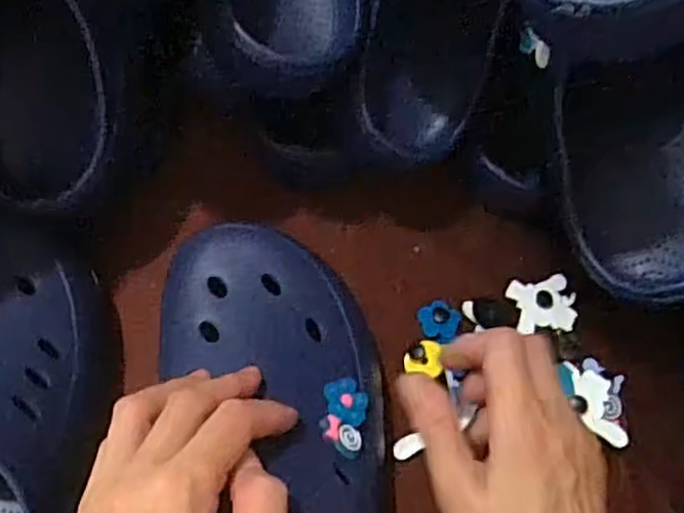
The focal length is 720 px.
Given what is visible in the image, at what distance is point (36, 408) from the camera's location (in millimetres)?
342

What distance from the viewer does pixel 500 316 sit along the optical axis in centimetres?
45.1

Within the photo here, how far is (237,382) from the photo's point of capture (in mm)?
321

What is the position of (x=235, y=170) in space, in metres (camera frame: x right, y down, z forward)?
(-0.069, -0.055, 0.459)

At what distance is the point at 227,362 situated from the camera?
361 millimetres

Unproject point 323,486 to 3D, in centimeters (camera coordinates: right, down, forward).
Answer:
(-0.8, 10.4, 32.3)

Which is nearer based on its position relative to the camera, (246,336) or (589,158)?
(246,336)

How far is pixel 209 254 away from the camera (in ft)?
1.273

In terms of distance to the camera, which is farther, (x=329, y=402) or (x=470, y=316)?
(x=470, y=316)

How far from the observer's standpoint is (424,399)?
0.338 meters

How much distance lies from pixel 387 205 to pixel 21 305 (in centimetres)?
23.3

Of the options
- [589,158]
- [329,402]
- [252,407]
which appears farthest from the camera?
[589,158]

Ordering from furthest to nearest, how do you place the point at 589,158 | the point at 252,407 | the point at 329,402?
the point at 589,158 → the point at 329,402 → the point at 252,407

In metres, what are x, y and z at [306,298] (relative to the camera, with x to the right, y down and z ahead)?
(-0.020, 0.023, 0.391)

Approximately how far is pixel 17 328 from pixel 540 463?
264mm

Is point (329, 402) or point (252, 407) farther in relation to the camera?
point (329, 402)

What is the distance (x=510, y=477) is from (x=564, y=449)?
28 millimetres

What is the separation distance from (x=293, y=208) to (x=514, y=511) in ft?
0.775

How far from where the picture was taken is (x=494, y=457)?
0.324 m

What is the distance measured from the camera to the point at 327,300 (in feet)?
1.292

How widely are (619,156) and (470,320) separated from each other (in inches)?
5.02

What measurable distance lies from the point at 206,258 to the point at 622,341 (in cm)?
25.9

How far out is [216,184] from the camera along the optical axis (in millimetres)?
457
